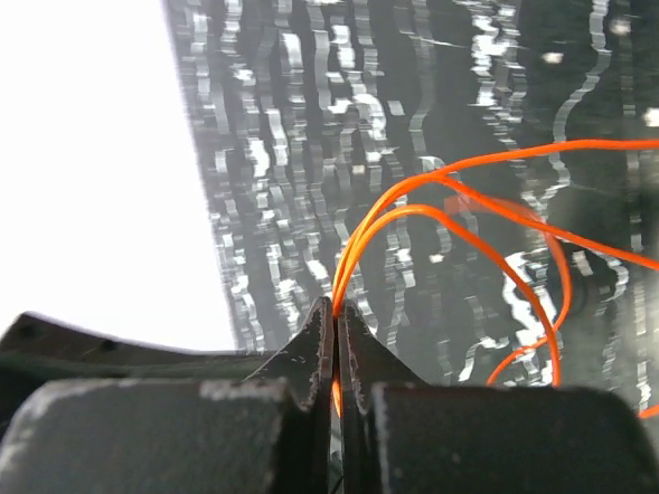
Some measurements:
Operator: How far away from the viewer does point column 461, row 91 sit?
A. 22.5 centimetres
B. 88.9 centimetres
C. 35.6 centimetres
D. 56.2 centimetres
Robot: A
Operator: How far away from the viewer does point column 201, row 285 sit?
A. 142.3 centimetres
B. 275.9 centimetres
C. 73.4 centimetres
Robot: C
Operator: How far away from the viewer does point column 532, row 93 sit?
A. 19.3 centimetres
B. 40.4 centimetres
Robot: A
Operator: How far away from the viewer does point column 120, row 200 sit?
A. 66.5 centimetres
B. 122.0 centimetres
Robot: A
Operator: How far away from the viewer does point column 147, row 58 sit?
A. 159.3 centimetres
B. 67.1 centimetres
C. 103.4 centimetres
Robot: B
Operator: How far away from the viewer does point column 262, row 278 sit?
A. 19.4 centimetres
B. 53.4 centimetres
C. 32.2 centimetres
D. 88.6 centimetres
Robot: B
